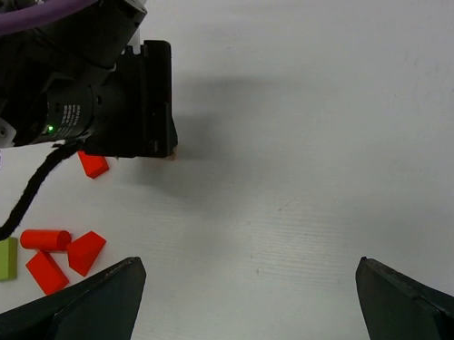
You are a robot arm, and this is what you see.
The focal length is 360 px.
<question>For someone standing behind the camera and looking the same way, is the red block at 45,271 to their right or left?</question>
<answer>Left.</answer>
<question>If this photo were mirrored left to right, would the red block at 45,271 end up on the right half?</question>
<answer>Yes.</answer>
